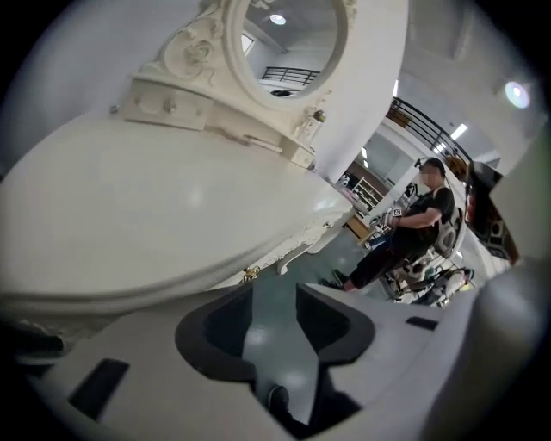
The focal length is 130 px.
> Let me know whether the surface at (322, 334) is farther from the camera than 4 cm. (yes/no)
yes
